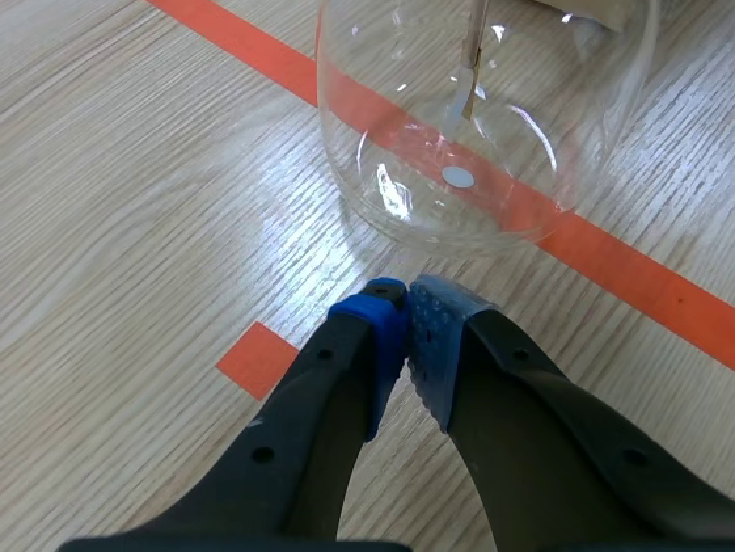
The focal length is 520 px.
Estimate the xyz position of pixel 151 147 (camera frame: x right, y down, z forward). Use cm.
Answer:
(-8.9, -5.3, 21.1)

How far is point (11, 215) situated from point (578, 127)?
225 mm

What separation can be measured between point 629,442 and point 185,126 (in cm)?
20.3

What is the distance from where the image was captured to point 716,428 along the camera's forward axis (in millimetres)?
147

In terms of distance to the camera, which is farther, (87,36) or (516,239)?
(87,36)

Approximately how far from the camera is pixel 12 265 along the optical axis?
18.9 centimetres

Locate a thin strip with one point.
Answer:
[473,80]

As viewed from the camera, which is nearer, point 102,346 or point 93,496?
point 93,496

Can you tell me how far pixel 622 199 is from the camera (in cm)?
18.5

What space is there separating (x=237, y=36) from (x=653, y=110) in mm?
184

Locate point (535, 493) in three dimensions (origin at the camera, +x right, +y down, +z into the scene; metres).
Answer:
(0.026, 0.034, 0.079)

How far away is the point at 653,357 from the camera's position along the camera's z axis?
0.516 feet

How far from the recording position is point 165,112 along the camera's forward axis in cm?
22.0

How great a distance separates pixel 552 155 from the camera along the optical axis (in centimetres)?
19.6

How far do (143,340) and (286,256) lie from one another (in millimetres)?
55

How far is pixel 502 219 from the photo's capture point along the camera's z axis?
0.184 meters

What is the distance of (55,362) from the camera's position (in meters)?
0.170

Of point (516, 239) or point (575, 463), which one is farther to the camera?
point (516, 239)

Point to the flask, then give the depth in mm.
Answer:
[376, 100], 214 mm
